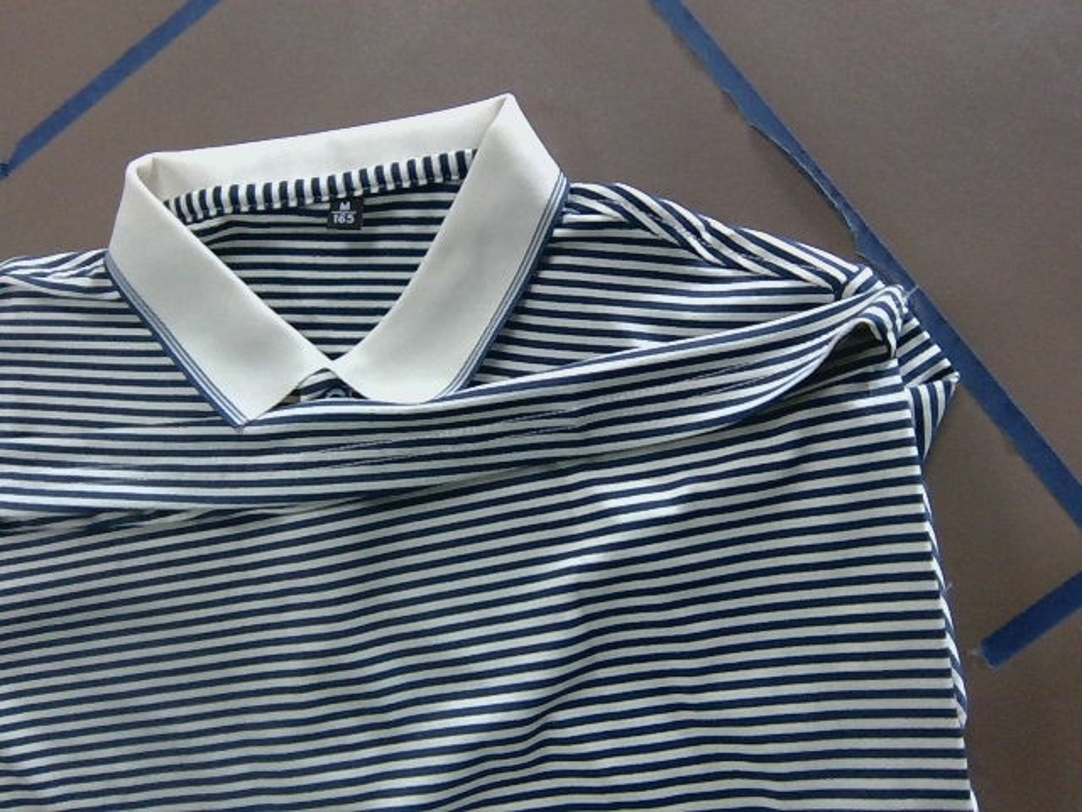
Prompt: How wide is the collar @ (234, 347), so I know how far to open the claw? Give it in millimeters. Roughly is fine. Answer in a sentence.
Response: In reality, the collar @ (234, 347) is 108 mm wide.

Prompt: Figure out the length of the collar @ (234, 347). Give it in millimeters. Roughly is fine. Answer in a sentence.
Response: The real-world length of the collar @ (234, 347) comes to approximately 167 mm.

Prompt: How far off is the collar @ (234, 347) from whoever took this picture? Give it in millimeters. Roughly is fine. Answer in a sentence.
Response: From the viewpoint of this photo, the collar @ (234, 347) is 304 mm away.

